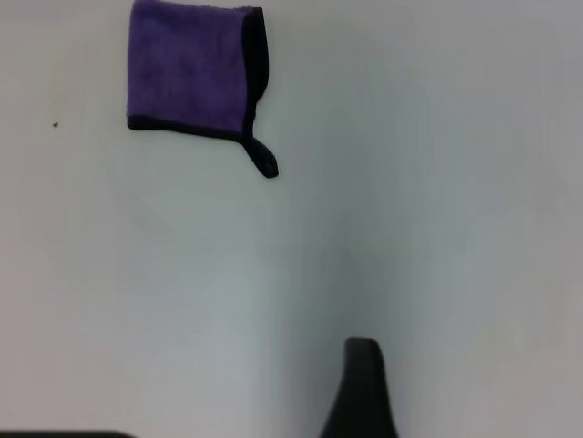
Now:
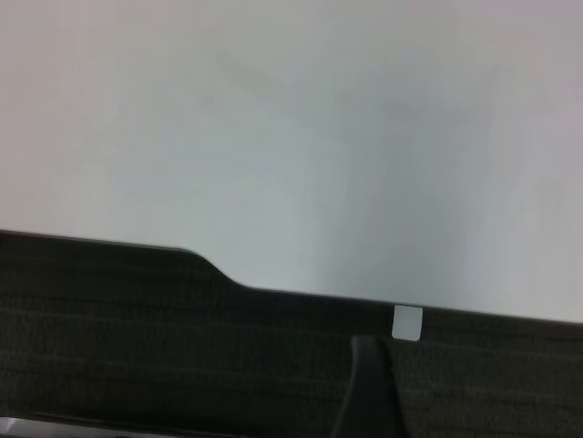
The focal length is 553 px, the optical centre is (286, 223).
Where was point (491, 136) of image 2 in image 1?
[413, 273]
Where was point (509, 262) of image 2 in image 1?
[439, 400]
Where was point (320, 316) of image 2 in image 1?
out of view
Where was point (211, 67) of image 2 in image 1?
[133, 224]
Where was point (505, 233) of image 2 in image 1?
[433, 371]
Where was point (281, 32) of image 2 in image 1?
[201, 181]
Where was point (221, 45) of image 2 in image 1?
[142, 200]
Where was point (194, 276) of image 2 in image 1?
out of view
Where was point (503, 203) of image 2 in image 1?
[429, 341]
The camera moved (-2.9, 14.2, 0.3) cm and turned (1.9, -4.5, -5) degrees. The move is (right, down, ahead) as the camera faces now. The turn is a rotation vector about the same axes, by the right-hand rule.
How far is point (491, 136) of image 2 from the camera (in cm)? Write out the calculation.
In image 1: (413, 273)
Lens distortion: small
Corrected for the turn = (413, 273) rotated by (-1.9, 4.5, 5) degrees = (454, 306)
Shift in y = 306 - 136 = 170 px
Pixels from centre = 306 - 223 = 83 px
Depth = (focal length * move down - pixels from centre * move ahead) / shift = (553 * 14.2 - 83 * 0.3) / 170 = (7852.6 - 24.9) / 170 = 7827.7 / 170 = 46.0 cm
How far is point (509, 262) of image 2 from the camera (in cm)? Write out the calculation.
In image 1: (439, 400)
Lens distortion: small
Corrected for the turn = (439, 400) rotated by (-1.9, 4.5, 5) degrees = (471, 440)
Shift in y = 440 - 262 = 178 px
Pixels from centre = 440 - 223 = 217 px
Depth = (focal length * move down - pixels from centre * move ahead) / shift = (553 * 14.2 - 217 * 0.3) / 178 = (7852.6 - 65.1) / 178 = 7787.5 / 178 = 43.8 cm
